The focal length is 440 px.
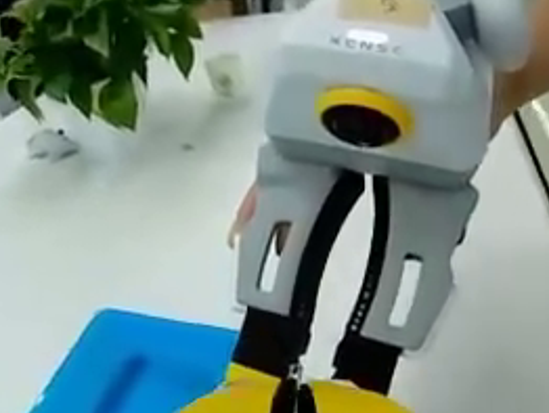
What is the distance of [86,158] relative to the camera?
693mm

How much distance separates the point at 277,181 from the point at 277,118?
1.43 inches

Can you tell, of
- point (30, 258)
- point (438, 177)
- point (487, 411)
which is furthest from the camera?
point (30, 258)

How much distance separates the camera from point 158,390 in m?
0.304

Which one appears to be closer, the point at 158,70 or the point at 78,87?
the point at 78,87

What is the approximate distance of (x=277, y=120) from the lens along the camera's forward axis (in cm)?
14.1

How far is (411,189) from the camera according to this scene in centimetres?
15.8

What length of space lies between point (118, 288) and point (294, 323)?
30.6 centimetres

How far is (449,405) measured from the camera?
25.9 centimetres

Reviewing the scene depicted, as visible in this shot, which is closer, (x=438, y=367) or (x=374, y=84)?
(x=374, y=84)

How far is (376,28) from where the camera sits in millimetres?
107

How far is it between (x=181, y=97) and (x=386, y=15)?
821 mm

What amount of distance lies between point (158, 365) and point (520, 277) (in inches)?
12.23

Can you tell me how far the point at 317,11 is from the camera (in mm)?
114

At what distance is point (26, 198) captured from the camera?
24.00 inches

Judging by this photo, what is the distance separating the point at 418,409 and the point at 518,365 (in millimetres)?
82

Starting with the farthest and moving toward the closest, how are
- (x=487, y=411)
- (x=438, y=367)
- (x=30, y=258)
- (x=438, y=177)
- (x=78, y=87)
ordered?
1. (x=78, y=87)
2. (x=30, y=258)
3. (x=438, y=367)
4. (x=487, y=411)
5. (x=438, y=177)

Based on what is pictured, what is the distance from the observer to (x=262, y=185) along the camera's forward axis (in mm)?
173

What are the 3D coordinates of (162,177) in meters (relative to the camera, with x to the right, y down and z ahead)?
(-0.154, -0.039, 0.594)

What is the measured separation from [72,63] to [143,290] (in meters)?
0.322

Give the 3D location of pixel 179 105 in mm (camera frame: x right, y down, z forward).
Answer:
(-187, -195, 833)

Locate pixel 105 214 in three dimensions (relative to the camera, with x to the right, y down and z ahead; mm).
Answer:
(-214, 12, 533)
